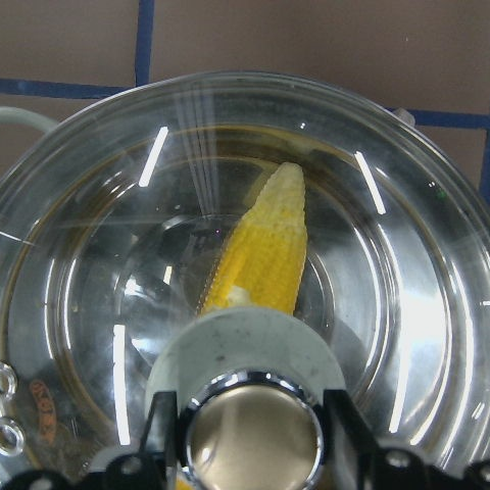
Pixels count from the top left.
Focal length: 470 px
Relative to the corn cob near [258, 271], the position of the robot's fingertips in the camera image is lower.
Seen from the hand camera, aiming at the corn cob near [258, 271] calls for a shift up.
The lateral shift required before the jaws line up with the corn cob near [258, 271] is 1.0 cm right.
